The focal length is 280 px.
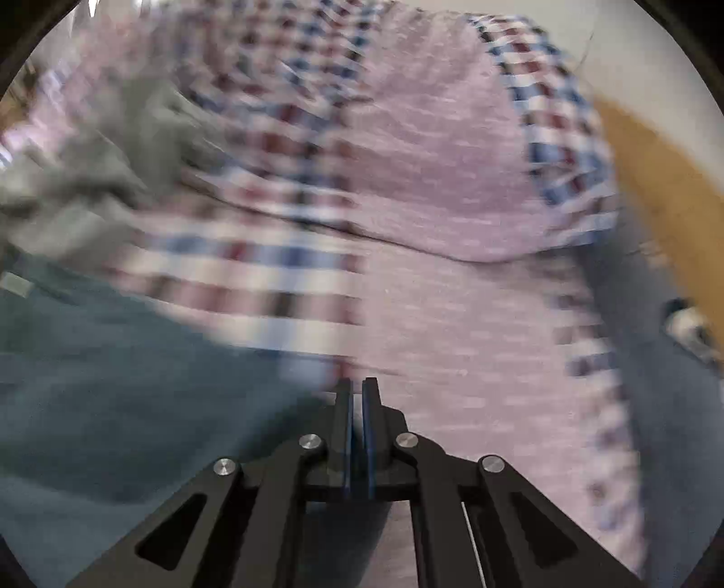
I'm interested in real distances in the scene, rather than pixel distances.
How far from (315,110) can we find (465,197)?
8.29 inches

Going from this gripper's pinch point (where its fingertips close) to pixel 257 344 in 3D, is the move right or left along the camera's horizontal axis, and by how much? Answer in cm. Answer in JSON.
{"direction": "left", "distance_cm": 6.4}

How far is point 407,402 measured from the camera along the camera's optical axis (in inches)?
6.62

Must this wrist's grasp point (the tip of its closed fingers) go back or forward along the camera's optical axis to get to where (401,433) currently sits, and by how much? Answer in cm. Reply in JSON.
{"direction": "back", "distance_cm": 5.0}

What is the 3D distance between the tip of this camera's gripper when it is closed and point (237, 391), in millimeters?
72

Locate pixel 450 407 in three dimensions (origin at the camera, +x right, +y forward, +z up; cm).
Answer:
(6.3, 17.3, -6.3)

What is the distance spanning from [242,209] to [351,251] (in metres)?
0.117

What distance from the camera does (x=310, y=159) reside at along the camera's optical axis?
0.929 feet

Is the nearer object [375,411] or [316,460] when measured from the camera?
[316,460]

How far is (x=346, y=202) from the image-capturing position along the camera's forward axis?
0.275 meters

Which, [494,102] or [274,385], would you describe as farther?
[494,102]

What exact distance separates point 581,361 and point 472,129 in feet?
0.979

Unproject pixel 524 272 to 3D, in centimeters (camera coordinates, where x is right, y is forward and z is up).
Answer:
(20.6, 29.7, 5.1)

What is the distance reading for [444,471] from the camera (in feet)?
0.202

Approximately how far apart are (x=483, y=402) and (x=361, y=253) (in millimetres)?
156

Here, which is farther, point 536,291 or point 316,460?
point 536,291

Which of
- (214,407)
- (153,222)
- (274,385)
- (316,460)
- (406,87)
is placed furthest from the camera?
(406,87)

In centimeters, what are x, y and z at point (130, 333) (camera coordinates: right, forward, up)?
(-14.9, 13.9, -1.2)

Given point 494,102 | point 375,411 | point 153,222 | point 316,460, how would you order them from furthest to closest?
point 494,102, point 153,222, point 375,411, point 316,460

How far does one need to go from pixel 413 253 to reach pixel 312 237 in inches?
3.70

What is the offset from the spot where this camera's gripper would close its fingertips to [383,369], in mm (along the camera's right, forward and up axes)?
(16, 49, 1)

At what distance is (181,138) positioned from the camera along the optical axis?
0.204 meters

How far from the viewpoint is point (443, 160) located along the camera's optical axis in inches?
11.18

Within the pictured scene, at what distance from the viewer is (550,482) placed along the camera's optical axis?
0.151 metres

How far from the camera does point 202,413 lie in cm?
13.0

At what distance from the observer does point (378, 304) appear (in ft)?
0.681

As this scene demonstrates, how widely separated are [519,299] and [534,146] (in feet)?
0.576
